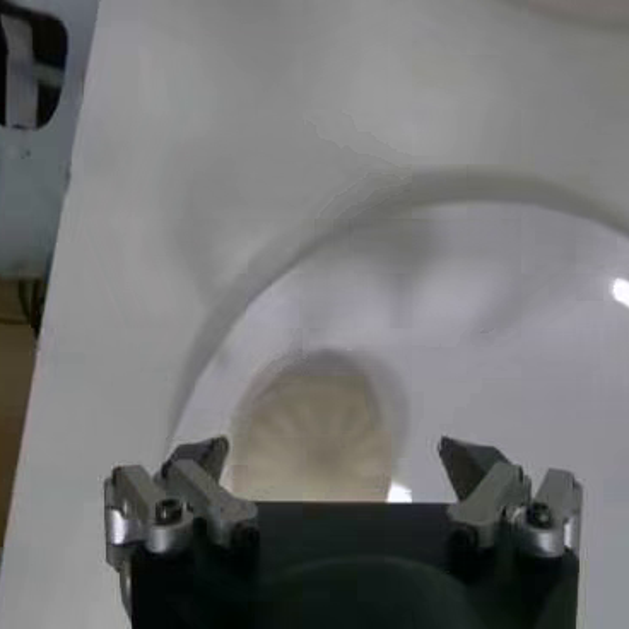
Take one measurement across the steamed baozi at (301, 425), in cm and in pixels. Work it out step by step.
Actual size: about 8.4 cm
Endpoints: (231, 425), (392, 425)
Apparent size = 392 - 231 = 161 px
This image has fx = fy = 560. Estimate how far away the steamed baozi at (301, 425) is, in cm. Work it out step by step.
Depth = focal length * actual size / apparent size = 560 * 8.4 / 161 = 29.2 cm
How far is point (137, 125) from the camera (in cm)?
30.7
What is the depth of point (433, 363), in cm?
29.8
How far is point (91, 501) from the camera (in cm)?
29.9
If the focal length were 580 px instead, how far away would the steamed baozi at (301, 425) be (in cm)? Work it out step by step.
Depth = focal length * actual size / apparent size = 580 * 8.4 / 161 = 30.3 cm
